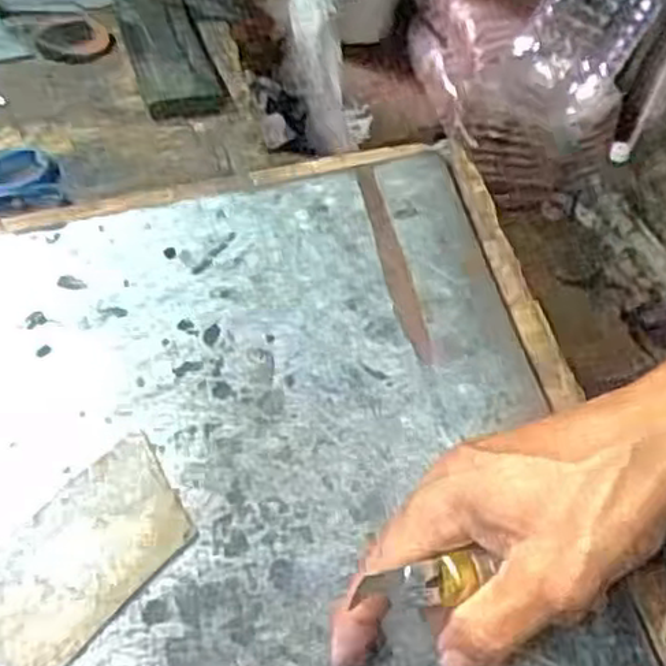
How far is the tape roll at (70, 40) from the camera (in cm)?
70.3
